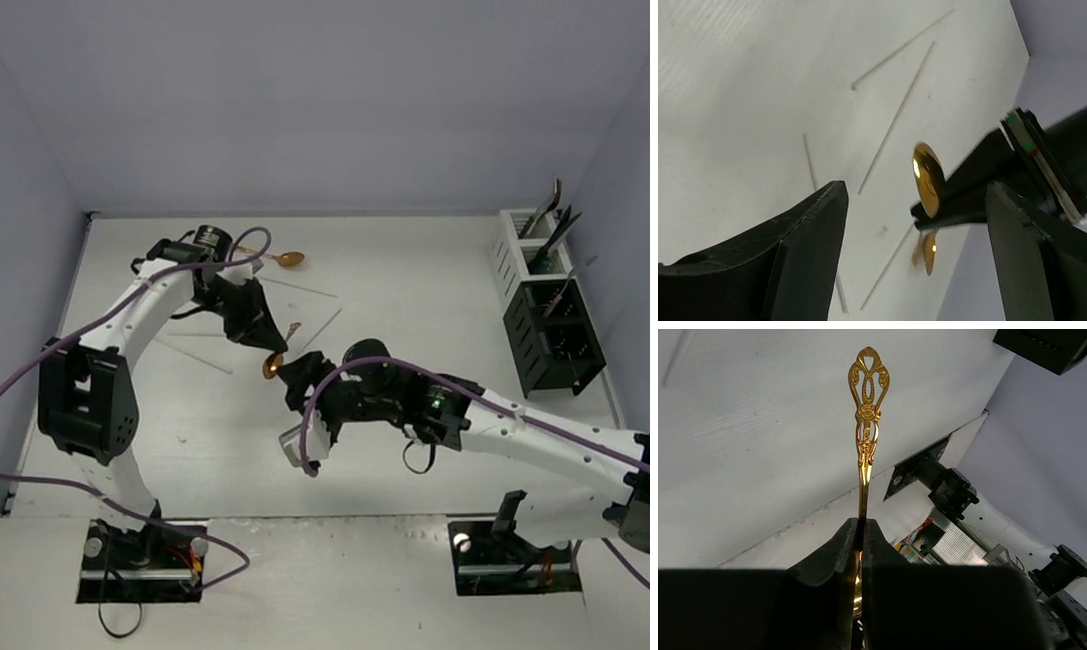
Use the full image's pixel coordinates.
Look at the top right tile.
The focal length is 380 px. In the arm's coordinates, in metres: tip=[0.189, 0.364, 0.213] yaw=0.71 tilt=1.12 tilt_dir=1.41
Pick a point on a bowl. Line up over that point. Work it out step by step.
Bowl: at (927, 181)
Spot straight below the gripper: (663, 129)
Offset right in the image ≈ 0.059 m
Offset up in the image ≈ -0.022 m
Image right, in the arm's axes = (cos(yaw), sin(yaw)) = (cos(0.71), sin(0.71)) = (0.758, 0.652)
Image up, in the arm's axes = (-sin(yaw), cos(yaw)) = (-0.652, 0.758)
Move = offset right × image right + offset up × image up = 0.059 × (0.758, 0.652) + (-0.022) × (-0.652, 0.758) = (0.059, 0.022) m
Goal = tip + move = (0.189, 0.364) + (0.059, 0.022) = (0.248, 0.386) m
Length of the move = √(0.059² + 0.022²) = 0.063 m
Lined up to begin with (within 0.02 m)? 0.063 ≥ 0.02, so no
